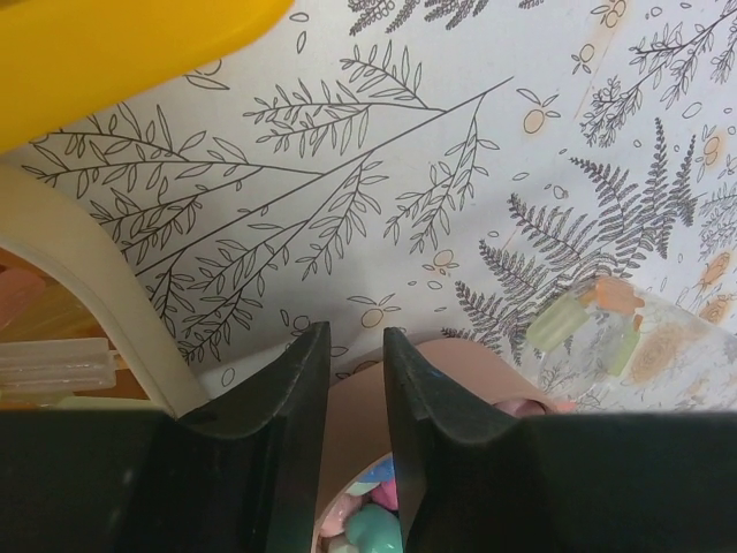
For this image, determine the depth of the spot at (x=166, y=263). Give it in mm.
126
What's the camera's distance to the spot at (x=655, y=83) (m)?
0.17
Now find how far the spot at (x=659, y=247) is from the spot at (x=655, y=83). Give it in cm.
8
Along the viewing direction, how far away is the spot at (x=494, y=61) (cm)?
14
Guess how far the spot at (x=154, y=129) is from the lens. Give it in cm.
11
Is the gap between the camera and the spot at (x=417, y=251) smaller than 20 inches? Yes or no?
yes
